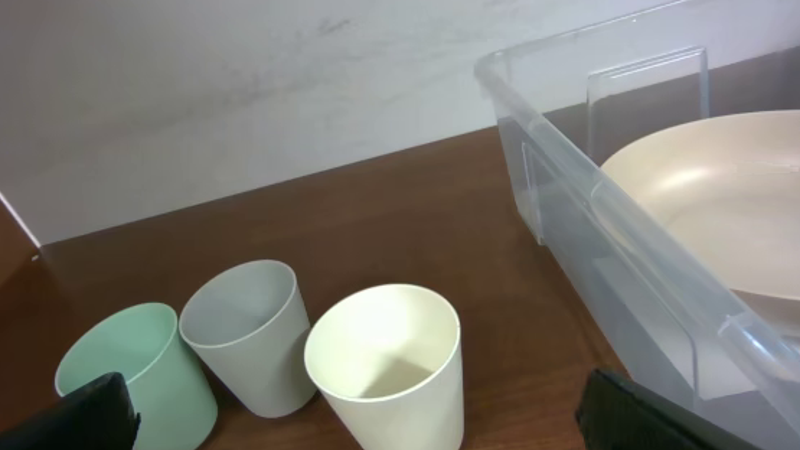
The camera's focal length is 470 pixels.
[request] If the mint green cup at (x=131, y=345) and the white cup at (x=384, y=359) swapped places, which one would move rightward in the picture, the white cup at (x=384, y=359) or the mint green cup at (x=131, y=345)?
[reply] The mint green cup
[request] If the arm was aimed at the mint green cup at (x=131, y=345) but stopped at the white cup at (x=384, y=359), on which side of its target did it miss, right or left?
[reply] Right
